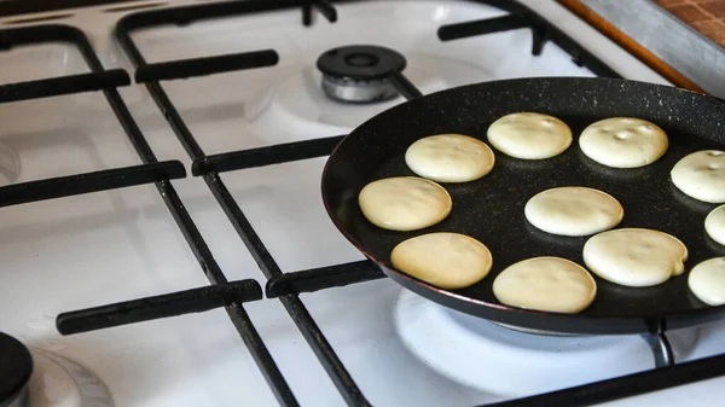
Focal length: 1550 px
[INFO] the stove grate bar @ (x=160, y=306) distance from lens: 80.9 cm
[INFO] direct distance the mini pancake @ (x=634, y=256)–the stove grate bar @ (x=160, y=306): 26.2 cm
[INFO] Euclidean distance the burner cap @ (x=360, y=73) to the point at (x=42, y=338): 34.1 cm
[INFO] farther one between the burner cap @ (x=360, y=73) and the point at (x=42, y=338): the burner cap @ (x=360, y=73)
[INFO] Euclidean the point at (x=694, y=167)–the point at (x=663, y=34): 15.2 cm
